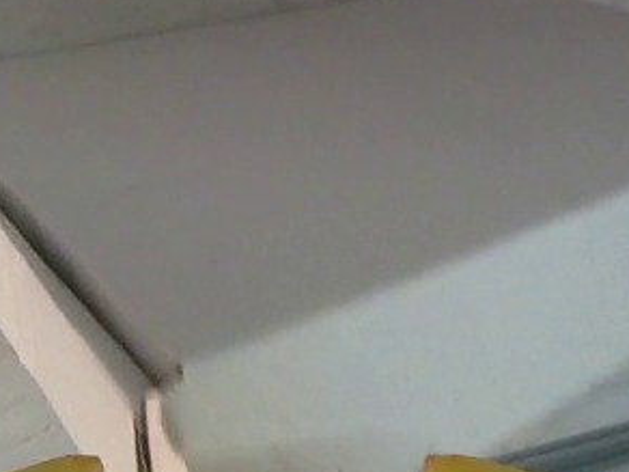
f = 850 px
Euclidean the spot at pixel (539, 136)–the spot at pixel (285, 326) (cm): 7.5
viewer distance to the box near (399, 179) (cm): 13.4
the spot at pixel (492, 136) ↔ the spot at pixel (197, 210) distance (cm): 5.8
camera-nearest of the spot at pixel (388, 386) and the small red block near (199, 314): No small red block visible.
